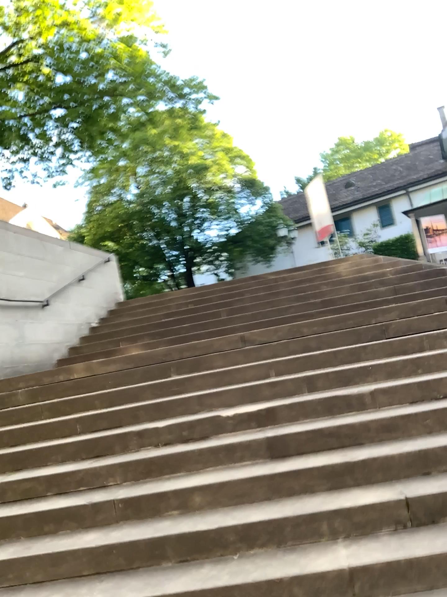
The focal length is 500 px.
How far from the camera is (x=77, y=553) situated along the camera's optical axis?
269cm

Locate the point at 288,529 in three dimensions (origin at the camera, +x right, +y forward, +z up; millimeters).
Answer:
(338, 2539, -1207)

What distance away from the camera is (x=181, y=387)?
14.1ft

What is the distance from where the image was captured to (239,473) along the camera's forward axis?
3057mm

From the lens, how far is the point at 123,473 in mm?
3273

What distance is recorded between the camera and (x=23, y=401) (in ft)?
14.9

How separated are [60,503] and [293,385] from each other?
74.8 inches

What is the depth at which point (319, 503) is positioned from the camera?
2648mm

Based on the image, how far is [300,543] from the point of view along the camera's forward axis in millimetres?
2459

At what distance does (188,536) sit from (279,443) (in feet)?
2.95

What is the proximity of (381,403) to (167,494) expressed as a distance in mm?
1578

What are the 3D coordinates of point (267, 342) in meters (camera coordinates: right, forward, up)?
(0.43, 4.78, -0.49)

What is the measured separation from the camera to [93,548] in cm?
270

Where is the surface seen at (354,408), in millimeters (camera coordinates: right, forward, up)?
(923, 3500, -814)

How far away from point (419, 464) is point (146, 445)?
182 centimetres

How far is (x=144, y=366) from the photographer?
485cm
